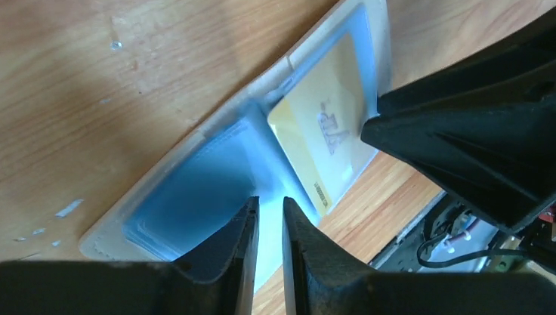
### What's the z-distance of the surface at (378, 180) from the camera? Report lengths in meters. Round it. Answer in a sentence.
The surface at (378, 180) appears at a camera distance of 0.24 m.

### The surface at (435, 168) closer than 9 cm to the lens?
no

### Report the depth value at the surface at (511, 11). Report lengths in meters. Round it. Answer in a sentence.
From the viewpoint of this photo, the surface at (511, 11) is 0.26 m away.

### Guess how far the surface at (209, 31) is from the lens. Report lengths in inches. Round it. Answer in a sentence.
Measured from the camera, the surface at (209, 31) is 4 in away.

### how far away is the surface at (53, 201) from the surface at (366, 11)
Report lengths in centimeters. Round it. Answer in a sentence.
distance from the surface at (366, 11) to the surface at (53, 201) is roughly 14 cm

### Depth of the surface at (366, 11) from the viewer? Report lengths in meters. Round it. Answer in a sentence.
The surface at (366, 11) lies at roughly 0.15 m from the camera.

